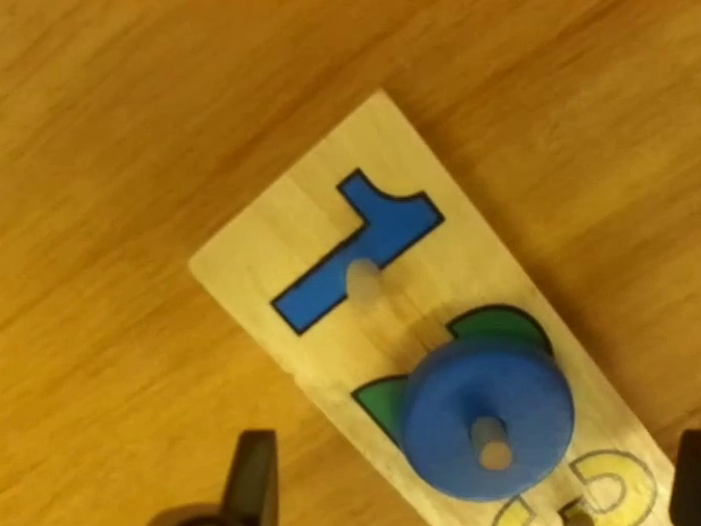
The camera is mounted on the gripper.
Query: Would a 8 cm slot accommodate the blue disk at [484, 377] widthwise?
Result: yes
